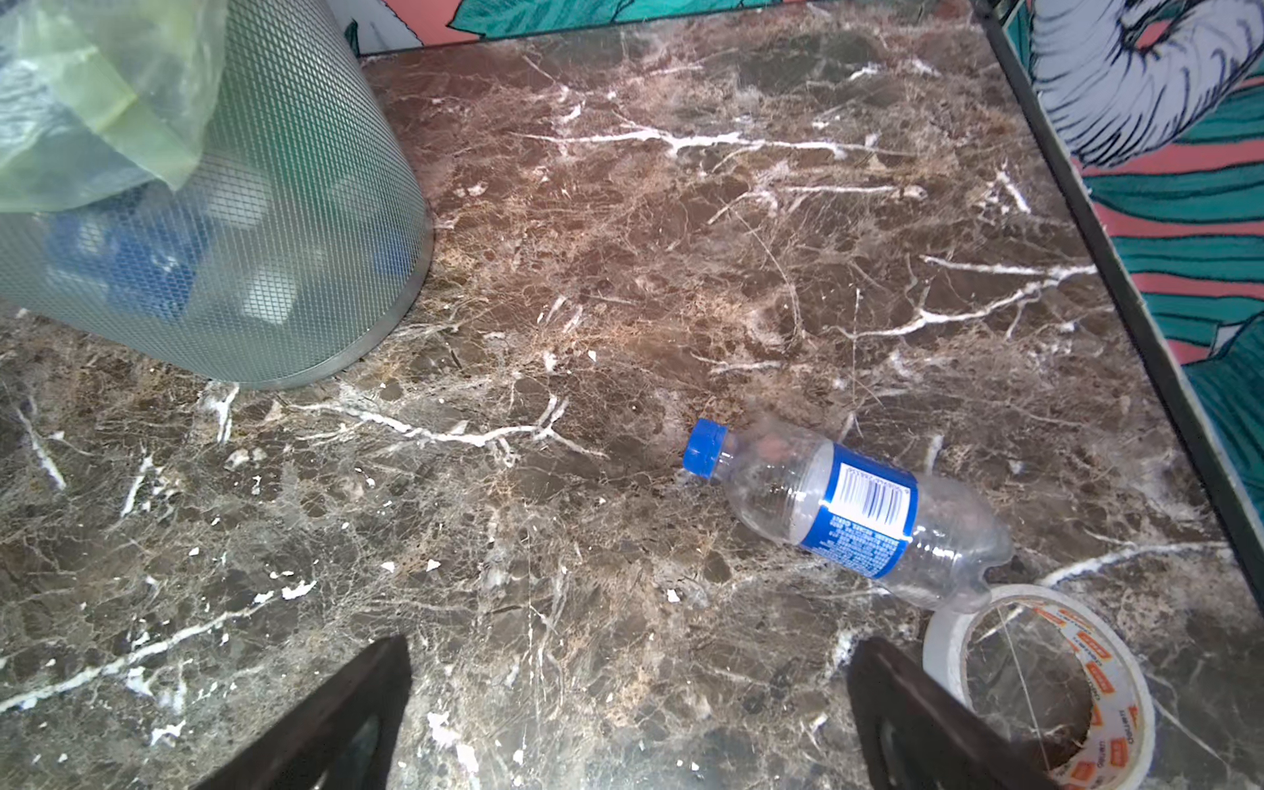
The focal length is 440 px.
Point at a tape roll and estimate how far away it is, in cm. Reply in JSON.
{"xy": [1112, 761], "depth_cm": 20.8}
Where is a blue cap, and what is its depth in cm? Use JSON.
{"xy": [708, 434], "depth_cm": 24.5}
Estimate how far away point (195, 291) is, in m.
0.227
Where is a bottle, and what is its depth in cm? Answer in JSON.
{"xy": [897, 525], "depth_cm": 20.9}
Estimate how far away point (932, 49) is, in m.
0.386
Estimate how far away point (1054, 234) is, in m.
0.321
